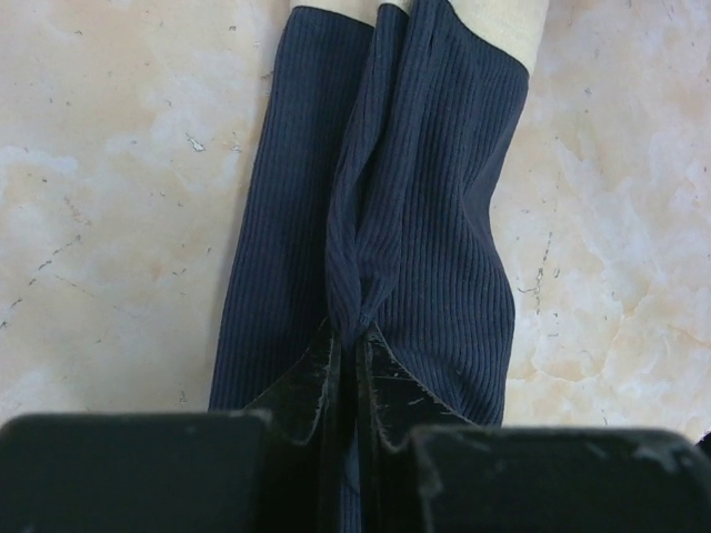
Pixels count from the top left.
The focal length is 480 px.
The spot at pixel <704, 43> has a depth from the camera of 22.5 cm.
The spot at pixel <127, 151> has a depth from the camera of 13.8 cm.
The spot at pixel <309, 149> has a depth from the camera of 15.5 cm.
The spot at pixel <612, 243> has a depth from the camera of 19.7 cm.
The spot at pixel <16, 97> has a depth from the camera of 13.0 cm.
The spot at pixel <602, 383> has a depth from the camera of 19.1 cm.
